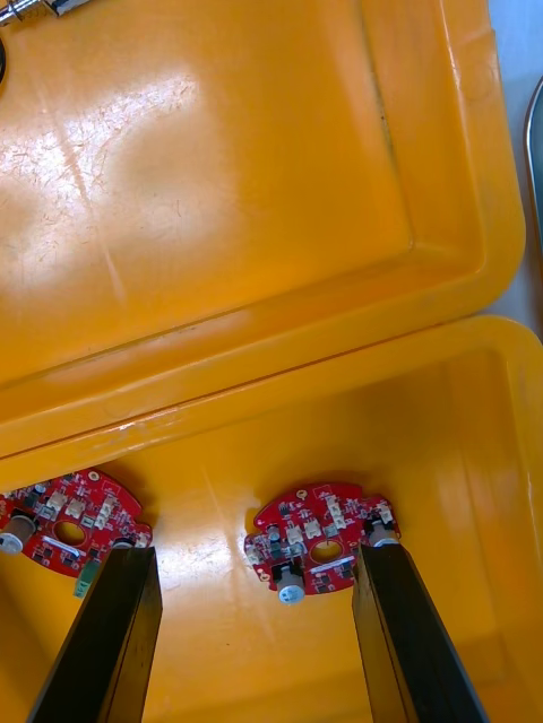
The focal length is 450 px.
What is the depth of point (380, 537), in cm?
25.0
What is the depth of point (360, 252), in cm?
22.8
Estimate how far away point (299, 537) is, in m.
0.259
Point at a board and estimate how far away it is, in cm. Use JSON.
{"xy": [324, 537], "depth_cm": 26.1}
